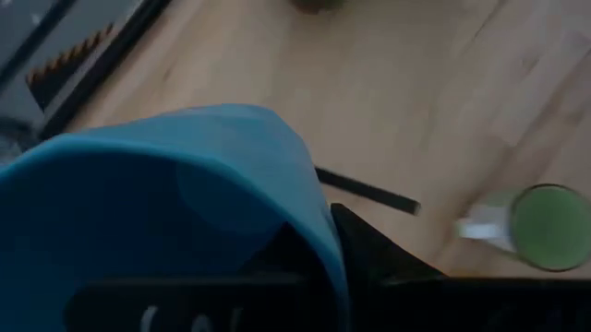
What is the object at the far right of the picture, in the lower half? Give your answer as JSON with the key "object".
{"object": "mug"}
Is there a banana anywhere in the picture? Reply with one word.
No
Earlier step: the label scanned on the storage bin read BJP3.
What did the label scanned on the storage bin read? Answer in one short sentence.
The label read BJP3.
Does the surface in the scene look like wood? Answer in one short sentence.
Yes, the surface looks like light wood.
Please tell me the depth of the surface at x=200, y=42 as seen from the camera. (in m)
0.432
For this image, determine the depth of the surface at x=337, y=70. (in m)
0.425
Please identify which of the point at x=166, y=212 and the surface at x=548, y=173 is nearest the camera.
point at x=166, y=212
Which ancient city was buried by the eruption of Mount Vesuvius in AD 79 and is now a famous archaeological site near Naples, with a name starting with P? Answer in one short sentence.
The city was Pompeii.
